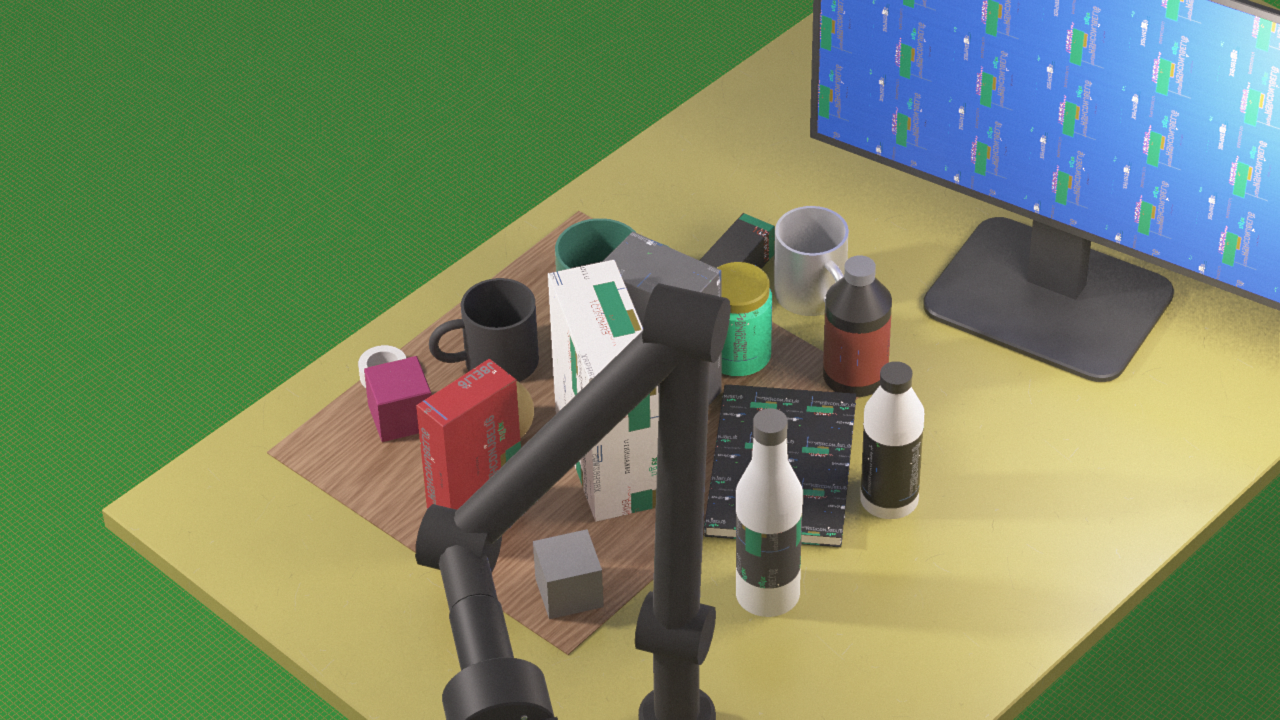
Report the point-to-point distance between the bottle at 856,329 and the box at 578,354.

31 centimeters

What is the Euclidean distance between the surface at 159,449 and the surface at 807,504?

159 centimeters

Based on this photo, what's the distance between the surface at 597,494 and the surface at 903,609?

31 centimeters

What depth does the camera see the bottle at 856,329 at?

296 centimeters

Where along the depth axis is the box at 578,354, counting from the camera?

280 centimeters

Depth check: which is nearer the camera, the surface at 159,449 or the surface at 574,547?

the surface at 574,547

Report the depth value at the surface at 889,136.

308 centimeters

